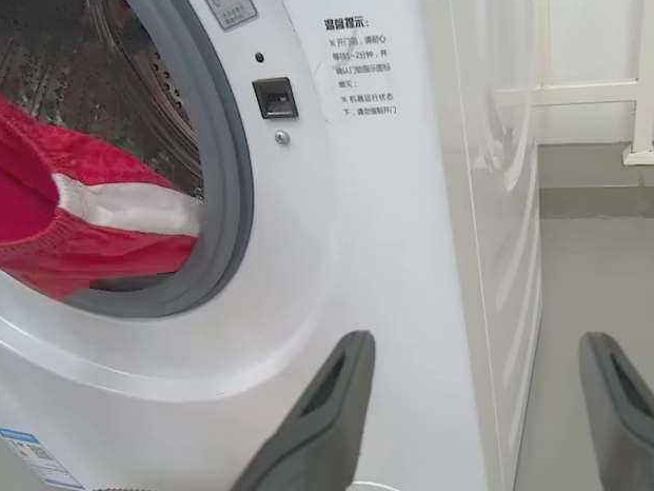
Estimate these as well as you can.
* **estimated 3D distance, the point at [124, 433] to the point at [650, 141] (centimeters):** 107.6
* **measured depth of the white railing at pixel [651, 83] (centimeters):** 98.2
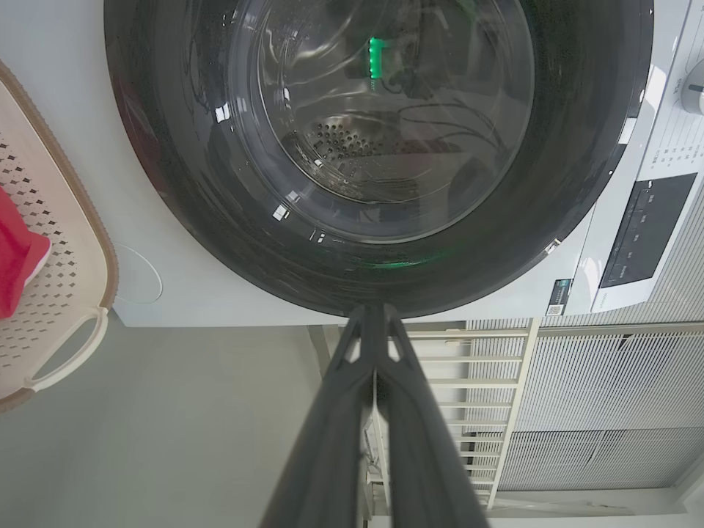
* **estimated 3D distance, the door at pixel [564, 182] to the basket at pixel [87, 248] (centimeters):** 53.3
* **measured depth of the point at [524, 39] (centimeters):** 32.6
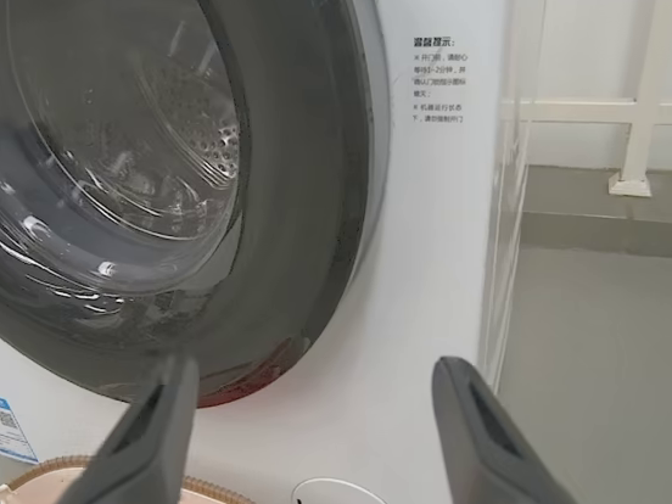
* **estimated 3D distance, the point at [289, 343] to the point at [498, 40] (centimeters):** 22.1
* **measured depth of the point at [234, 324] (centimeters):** 43.2
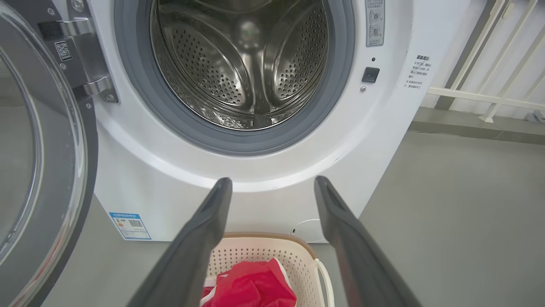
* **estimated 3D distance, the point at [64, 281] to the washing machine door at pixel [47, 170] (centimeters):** 43.7
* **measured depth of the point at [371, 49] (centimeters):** 29.7
